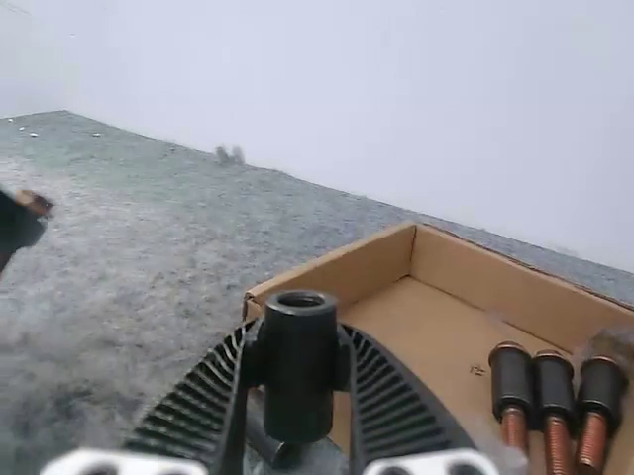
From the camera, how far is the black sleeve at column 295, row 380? Approximately 117 mm.
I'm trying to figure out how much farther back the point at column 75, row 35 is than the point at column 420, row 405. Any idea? Approximately 476 mm.
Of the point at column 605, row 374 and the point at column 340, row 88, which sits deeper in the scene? The point at column 340, row 88.
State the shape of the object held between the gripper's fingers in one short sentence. It is a hollow cylinder.
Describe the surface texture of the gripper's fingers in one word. Ridged
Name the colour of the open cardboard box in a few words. Light brown
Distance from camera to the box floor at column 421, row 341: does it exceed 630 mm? No.
